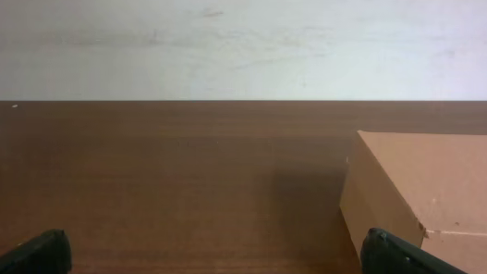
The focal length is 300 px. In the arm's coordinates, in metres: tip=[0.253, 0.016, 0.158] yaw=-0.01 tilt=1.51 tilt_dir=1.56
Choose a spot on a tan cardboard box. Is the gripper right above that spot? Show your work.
Tan cardboard box: at (428, 190)
Going straight down, the gripper lands: below the picture
Gap right in the picture ≈ 0.149 m
Gap up in the picture ≈ 0.100 m
Picture right, in the arm's axes = (cos(yaw), sin(yaw)) = (cos(-0.01), sin(-0.01)) = (1.000, -0.010)
Picture up, in the arm's axes = (-sin(yaw), cos(yaw)) = (0.010, 1.000)
Move = gap right × picture right + gap up × picture up = 0.149 × (1.000, -0.010) + 0.100 × (0.010, 1.000) = (0.150, 0.099) m
Target = tip + move = (0.253, 0.016) + (0.150, 0.099) = (0.403, 0.115) m
Length of the move = √(0.150² + 0.099²) = 0.180 m
Lined up (within 0.02 m)? 0.180 ≥ 0.02, so no
